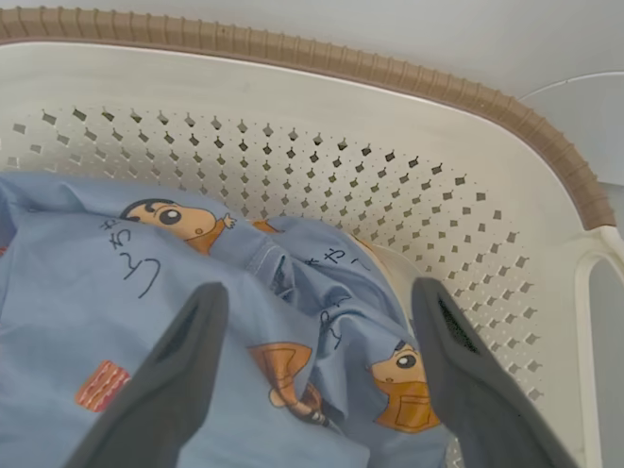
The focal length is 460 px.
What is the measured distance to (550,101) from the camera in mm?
241

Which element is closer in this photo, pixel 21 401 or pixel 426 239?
pixel 21 401

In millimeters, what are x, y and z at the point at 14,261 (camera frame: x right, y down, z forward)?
(-121, 11, 193)

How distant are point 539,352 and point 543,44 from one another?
0.137m

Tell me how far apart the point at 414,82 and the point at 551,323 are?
0.389 feet

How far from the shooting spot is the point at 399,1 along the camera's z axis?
0.179 m

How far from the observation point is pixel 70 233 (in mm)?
195

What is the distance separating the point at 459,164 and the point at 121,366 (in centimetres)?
16.5

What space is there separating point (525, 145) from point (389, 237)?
0.369 feet

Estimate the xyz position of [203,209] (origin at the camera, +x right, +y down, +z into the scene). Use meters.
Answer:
(-0.050, -0.011, 0.217)

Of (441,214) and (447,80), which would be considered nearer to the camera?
(447,80)

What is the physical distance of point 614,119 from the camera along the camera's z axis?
0.252m

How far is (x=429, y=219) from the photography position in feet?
0.840

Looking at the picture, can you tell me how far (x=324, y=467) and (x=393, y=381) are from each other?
53 millimetres

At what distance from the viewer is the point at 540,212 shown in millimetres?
197

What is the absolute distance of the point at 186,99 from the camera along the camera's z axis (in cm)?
20.2

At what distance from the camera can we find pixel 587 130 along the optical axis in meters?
0.268

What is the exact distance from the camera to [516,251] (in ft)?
0.706

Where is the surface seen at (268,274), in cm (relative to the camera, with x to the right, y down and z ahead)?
(-2.0, 1.8, 21.5)

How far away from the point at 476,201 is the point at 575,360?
82 mm
